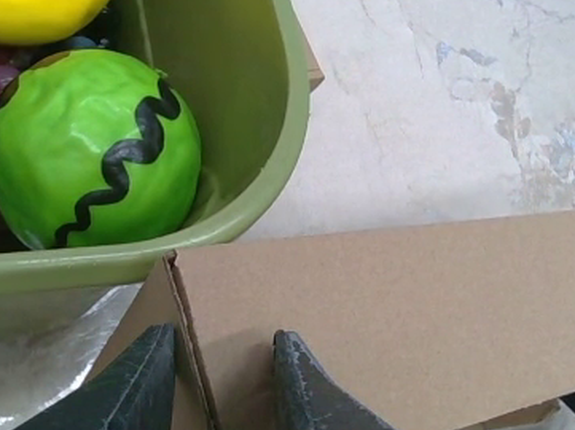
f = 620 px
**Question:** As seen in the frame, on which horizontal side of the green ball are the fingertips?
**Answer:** right

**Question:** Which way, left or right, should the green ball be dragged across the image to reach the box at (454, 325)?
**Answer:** right

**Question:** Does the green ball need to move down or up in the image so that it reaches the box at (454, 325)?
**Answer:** down

